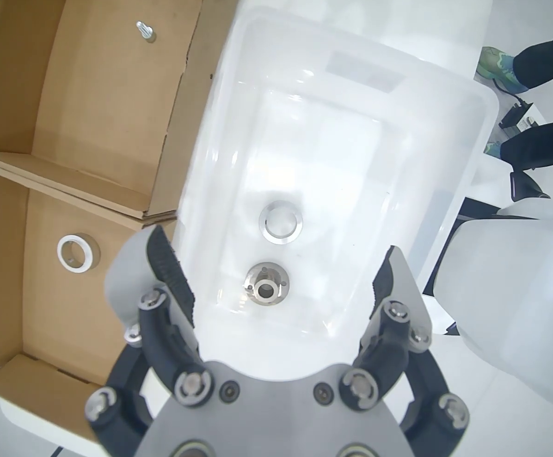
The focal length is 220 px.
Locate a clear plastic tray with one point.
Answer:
(468,128)

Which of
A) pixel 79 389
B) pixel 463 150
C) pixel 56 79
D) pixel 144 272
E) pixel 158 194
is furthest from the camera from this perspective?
pixel 79 389

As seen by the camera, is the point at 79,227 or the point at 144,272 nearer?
the point at 144,272

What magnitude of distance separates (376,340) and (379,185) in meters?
0.219

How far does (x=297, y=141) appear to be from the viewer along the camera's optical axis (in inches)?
9.93

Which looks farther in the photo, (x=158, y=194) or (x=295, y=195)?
(x=295, y=195)

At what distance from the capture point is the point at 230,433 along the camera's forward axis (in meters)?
0.048

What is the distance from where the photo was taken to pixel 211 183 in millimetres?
262

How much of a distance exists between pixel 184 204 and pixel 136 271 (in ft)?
0.665

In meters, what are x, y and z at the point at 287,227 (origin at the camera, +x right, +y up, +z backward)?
(0.014, 0.002, -0.267)

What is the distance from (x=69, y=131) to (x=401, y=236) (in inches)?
16.41

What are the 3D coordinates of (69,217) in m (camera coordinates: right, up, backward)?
(-0.263, 0.014, -0.267)

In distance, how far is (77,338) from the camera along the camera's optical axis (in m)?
0.299

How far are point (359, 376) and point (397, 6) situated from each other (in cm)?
34.2

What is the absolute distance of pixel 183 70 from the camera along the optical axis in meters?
0.181

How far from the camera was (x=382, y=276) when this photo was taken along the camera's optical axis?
105 mm

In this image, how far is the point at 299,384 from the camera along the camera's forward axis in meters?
0.059

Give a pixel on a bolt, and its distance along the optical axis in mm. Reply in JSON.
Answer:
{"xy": [145, 33], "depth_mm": 223}

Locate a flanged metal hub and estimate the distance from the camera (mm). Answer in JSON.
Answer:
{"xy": [267, 289], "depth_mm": 260}

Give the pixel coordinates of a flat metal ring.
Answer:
(282, 221)

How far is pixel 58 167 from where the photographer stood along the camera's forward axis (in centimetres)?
24.2
